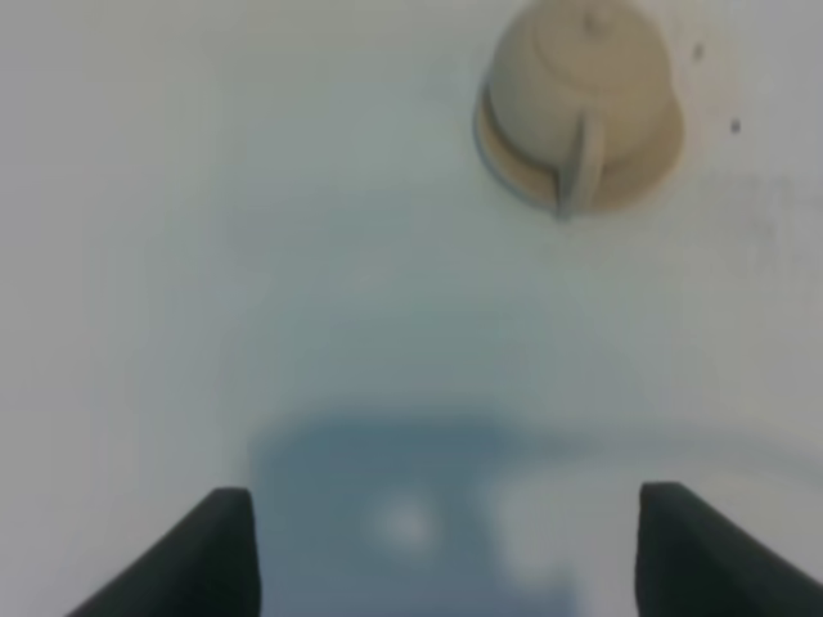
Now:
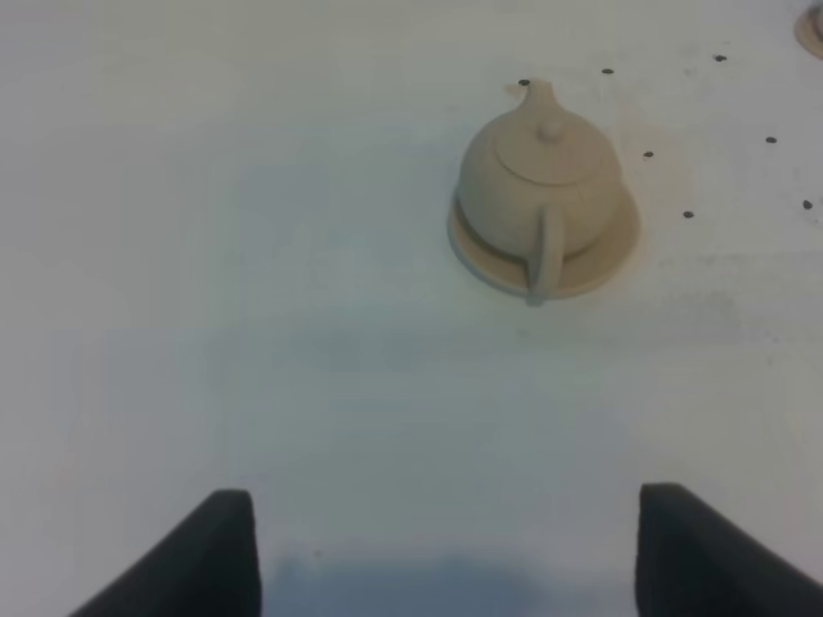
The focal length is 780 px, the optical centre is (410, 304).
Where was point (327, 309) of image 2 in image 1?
[332, 209]
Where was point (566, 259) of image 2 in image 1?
[604, 173]
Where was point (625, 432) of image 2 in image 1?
[647, 366]
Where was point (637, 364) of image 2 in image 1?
[666, 292]
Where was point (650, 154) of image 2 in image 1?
[700, 49]
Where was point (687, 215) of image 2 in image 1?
[734, 126]
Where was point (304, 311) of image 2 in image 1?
[307, 210]
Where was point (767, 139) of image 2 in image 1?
out of view
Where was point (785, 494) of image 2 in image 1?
[809, 442]
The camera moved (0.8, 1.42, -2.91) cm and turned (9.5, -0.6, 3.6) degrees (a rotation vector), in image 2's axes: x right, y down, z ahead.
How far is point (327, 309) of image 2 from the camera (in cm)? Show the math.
In image 1: (332, 209)
Lens distortion: small
With the camera's turn undone = (332, 209) rotated by (-9.5, 0.6, -3.6) degrees = (339, 344)
Parallax in y = 344 - 309 = 35 px
Pixels from centre = 344 - 304 = 40 px
Depth = (focal length · move down - pixels from centre · move ahead) / parallax = (780 · 1.42 - 40 · (-2.91)) / 35 = (1107.6 - (-116.4)) / 35 = 1224 / 35 = 35.0 cm
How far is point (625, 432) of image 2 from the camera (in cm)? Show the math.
In image 1: (647, 366)
Lens distortion: small
With the camera's turn undone = (647, 366) rotated by (-9.5, 0.6, -3.6) degrees = (670, 484)
Parallax in y = 484 - 432 = 52 px
Pixels from centre = 484 - 304 = 180 px
Depth = (focal length · move down - pixels from centre · move ahead) / parallax = (780 · 1.42 - 180 · (-2.91)) / 52 = (1107.6 - (-523.8)) / 52 = 1631.4 / 52 = 31.4 cm
